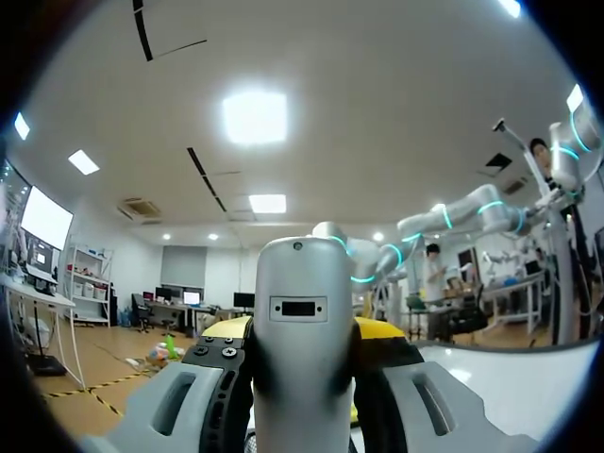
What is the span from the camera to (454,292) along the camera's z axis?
10.349 ft

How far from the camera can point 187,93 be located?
1266 mm

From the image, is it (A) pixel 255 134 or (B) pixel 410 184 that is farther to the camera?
(B) pixel 410 184

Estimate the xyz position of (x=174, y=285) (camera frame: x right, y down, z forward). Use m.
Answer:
(-3.543, 1.392, 4.370)

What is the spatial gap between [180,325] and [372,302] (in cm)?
473.5

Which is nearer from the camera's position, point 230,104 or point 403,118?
point 230,104

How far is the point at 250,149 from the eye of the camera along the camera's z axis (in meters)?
2.137

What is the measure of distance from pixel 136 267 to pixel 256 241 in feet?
11.226

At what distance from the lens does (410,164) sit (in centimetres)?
243.9

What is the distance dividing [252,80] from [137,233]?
16.133ft

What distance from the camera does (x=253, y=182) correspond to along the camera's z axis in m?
2.777

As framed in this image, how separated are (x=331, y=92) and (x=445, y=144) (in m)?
1.674

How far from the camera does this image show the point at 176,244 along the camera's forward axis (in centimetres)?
472.5

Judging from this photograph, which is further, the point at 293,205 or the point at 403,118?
the point at 293,205

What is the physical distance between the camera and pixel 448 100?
134.5 centimetres

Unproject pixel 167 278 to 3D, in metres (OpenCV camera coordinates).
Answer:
(-3.798, 1.241, 4.401)

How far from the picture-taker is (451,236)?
14.792 ft

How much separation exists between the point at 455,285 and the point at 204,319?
192.02 inches

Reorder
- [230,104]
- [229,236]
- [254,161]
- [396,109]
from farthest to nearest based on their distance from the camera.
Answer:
1. [229,236]
2. [254,161]
3. [396,109]
4. [230,104]

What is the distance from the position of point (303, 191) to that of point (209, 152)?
5.030 feet

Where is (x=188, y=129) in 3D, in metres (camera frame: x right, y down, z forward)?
(-1.283, -1.125, 1.676)

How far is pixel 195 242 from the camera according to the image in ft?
15.261

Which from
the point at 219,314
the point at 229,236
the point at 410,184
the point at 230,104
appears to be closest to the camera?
the point at 230,104
